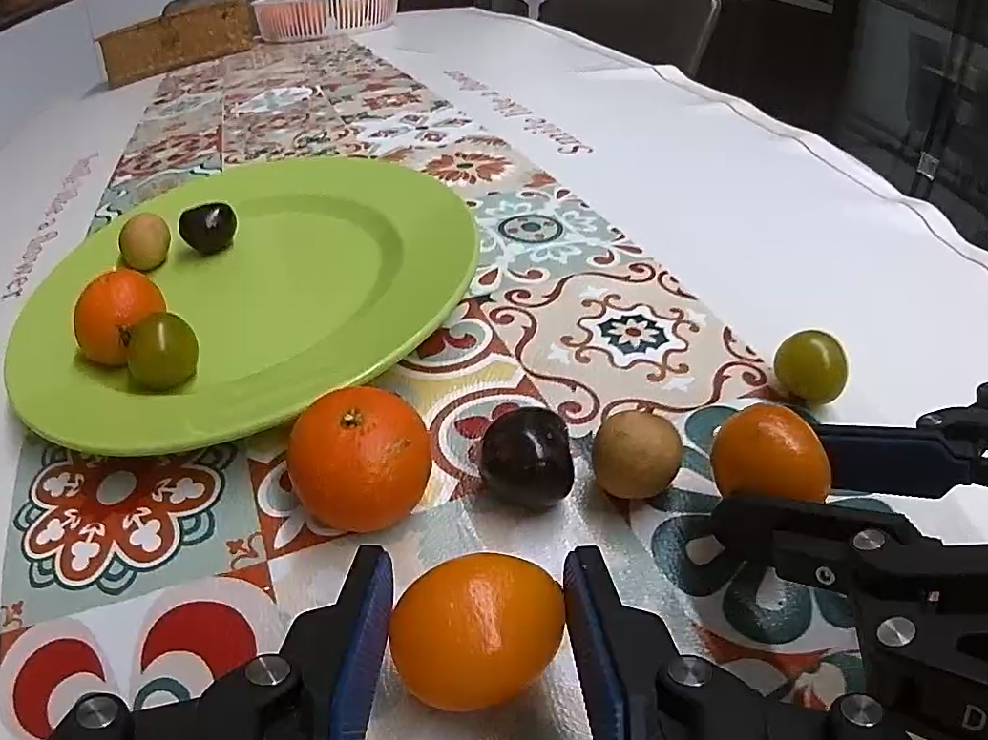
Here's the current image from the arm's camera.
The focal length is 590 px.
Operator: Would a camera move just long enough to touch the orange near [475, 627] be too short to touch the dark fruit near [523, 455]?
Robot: yes
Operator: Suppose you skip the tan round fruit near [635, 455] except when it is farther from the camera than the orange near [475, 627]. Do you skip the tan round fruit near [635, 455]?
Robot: no
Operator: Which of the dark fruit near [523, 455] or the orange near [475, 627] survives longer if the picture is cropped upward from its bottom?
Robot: the dark fruit
